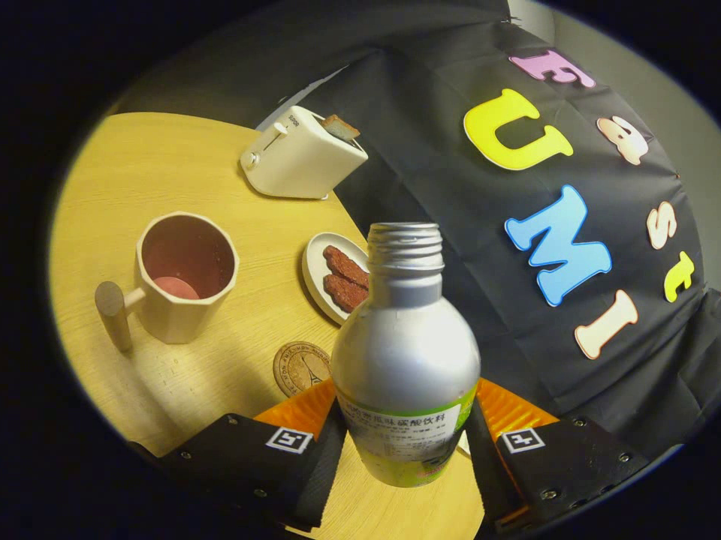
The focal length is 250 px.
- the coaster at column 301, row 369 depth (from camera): 26 cm
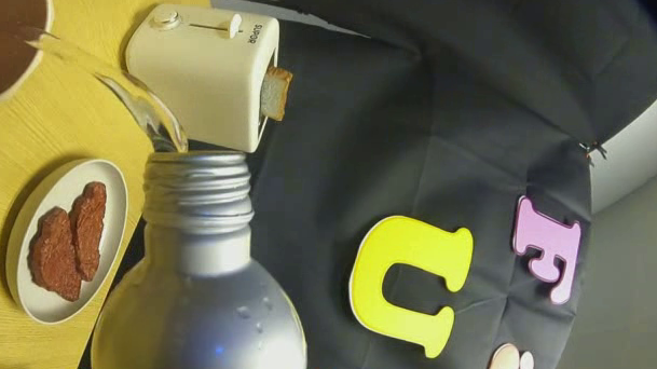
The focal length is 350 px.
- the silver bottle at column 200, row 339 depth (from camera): 7 cm
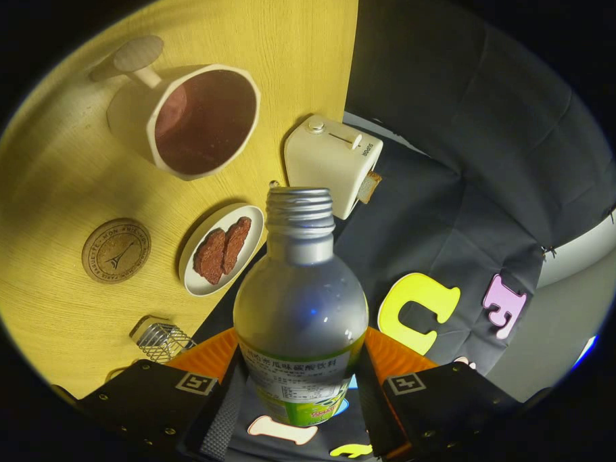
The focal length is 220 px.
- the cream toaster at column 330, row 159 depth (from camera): 35 cm
